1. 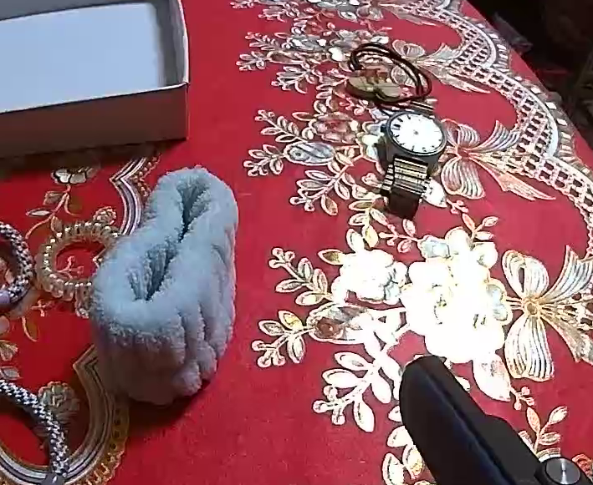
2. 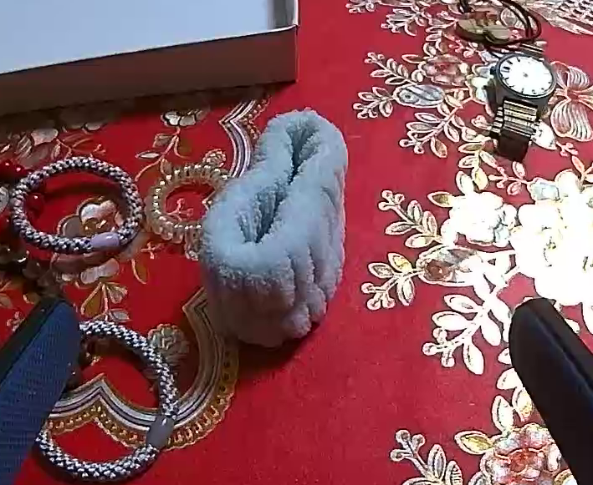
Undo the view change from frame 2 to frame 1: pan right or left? Left.
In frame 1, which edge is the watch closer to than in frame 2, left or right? Left.
